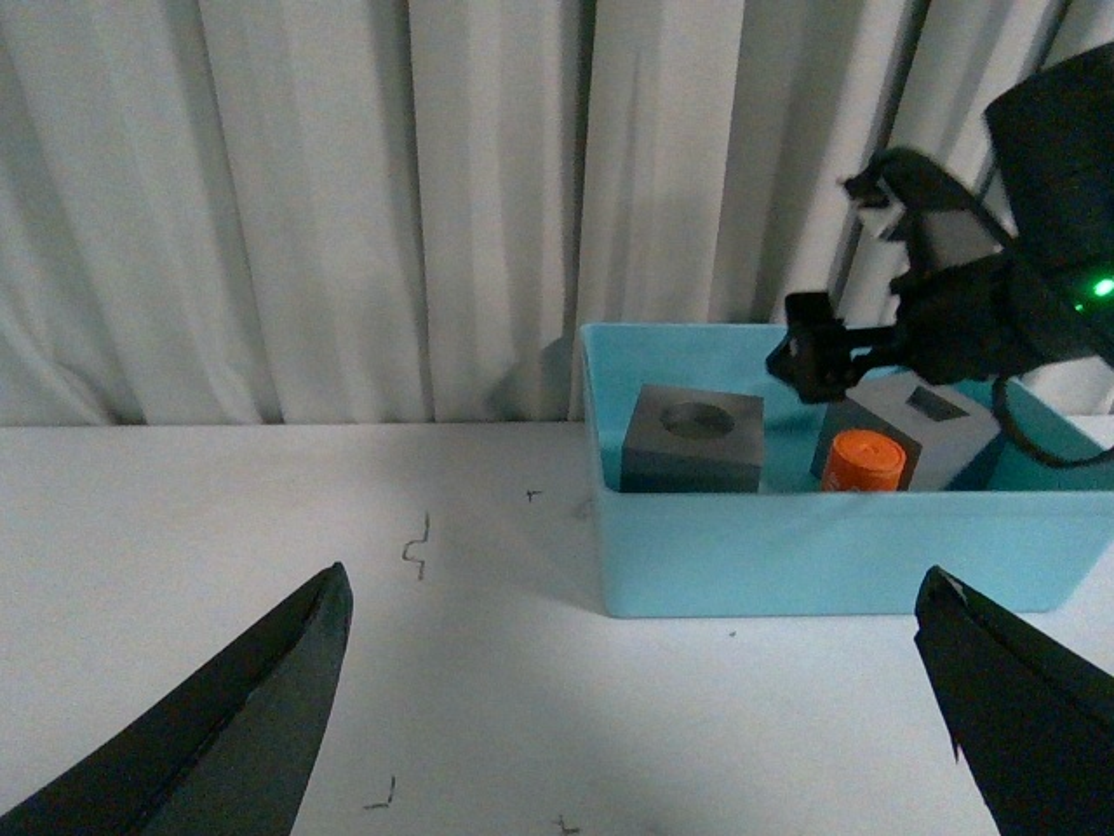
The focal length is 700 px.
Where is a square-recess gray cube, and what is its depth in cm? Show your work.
Pixel: (693, 439)
Endpoints: (625, 438), (763, 438)
Size in the image = 763 - 625 = 138 px
Real size ≈ 8.7 cm
Depth = focal length × real size / size in the image = 700 × 8.7 / 138 = 44.1 cm
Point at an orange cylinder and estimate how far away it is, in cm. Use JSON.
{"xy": [864, 457], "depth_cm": 44.9}
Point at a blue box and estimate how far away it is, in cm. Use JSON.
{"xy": [787, 549], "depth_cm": 40.1}
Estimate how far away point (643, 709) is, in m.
0.382
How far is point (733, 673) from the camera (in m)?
0.403
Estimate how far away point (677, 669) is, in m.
0.405
